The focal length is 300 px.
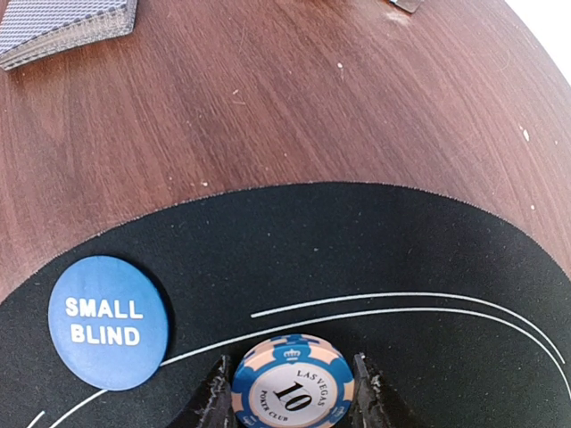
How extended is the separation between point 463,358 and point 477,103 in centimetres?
14.8

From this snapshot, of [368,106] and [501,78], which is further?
[501,78]

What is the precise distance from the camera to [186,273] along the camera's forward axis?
101mm

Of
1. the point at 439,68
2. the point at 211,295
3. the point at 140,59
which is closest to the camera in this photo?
the point at 211,295

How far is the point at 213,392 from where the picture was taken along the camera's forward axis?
0.242ft

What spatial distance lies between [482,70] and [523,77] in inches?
2.47

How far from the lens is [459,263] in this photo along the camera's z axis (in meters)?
0.123

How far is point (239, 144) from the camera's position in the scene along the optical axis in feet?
0.391

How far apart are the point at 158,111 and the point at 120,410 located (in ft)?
0.396

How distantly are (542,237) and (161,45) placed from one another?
0.242 meters

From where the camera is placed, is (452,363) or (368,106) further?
(368,106)

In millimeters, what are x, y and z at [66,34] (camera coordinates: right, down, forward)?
(-114, -90, 106)

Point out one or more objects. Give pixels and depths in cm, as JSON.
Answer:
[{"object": "blue SMALL BLIND button", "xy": [110, 322], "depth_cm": 8.8}]

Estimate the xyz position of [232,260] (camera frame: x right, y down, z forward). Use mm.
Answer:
(-20, 17, 105)

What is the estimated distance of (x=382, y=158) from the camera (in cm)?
13.0

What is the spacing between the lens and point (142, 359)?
8.7 cm

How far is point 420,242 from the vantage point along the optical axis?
0.121 metres

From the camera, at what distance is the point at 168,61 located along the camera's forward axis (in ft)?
0.406
